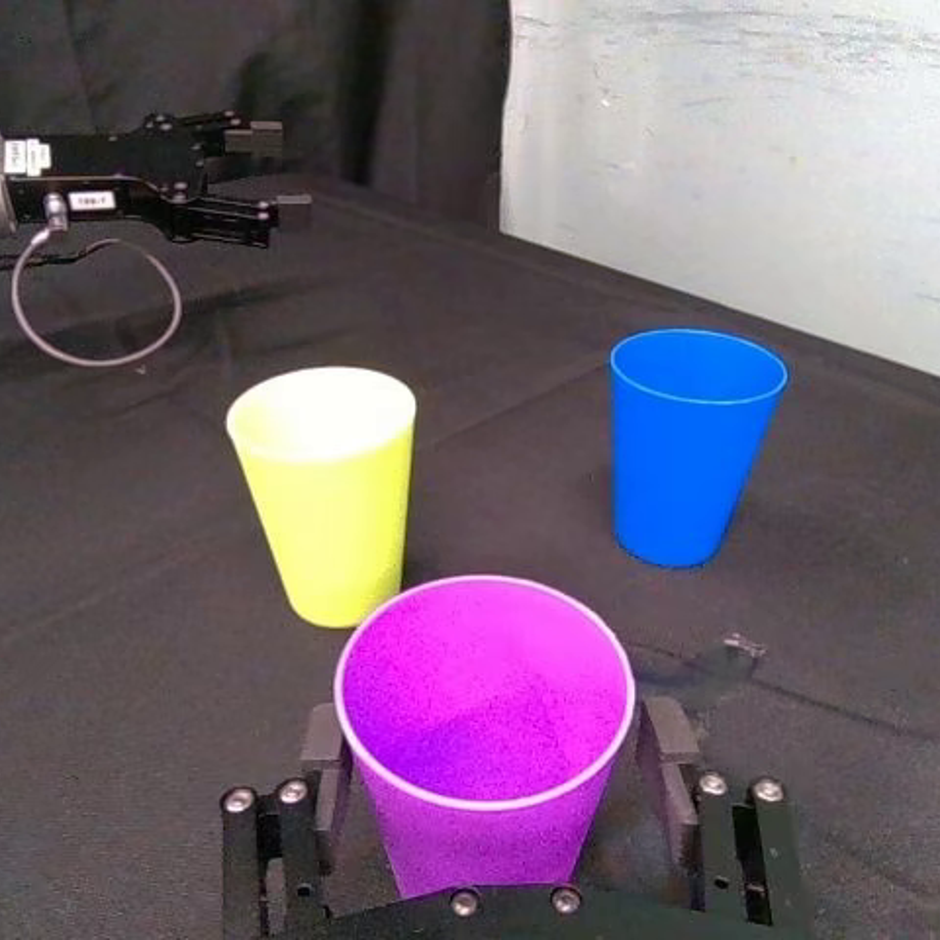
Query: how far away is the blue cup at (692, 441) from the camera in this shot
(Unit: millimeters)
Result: 273 mm.
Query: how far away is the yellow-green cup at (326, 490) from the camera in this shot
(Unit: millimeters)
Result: 242 mm.
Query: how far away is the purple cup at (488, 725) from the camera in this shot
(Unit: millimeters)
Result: 210 mm.
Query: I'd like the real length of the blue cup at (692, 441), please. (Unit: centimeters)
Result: 9.6 cm.
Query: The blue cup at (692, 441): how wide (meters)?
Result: 0.054 m.
